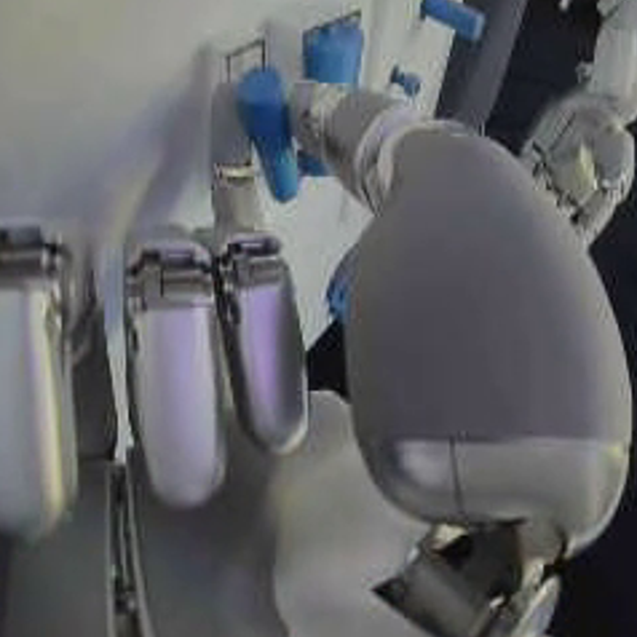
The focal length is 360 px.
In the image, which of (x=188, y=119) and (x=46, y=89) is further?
(x=188, y=119)

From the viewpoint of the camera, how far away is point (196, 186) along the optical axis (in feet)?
0.507

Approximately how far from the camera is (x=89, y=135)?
0.101 m

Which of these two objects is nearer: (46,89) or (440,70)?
(46,89)

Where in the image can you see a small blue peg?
[263, 129]

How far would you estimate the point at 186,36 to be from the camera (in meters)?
0.107

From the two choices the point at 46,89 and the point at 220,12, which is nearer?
the point at 46,89

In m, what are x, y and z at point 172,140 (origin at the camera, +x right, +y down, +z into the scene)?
(-0.059, -0.055, 0.130)

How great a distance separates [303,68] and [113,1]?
0.082 meters

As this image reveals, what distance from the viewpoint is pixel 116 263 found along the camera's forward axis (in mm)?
142

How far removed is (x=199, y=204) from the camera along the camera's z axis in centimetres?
16.2

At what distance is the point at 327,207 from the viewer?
0.267 meters

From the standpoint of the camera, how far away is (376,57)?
199 mm

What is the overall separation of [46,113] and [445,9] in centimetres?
23.2

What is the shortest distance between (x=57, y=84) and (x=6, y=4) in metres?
0.026

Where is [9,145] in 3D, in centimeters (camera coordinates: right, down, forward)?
(-9.5, -3.5, 8.1)

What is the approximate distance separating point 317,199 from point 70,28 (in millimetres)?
186

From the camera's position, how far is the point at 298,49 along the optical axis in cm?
13.1
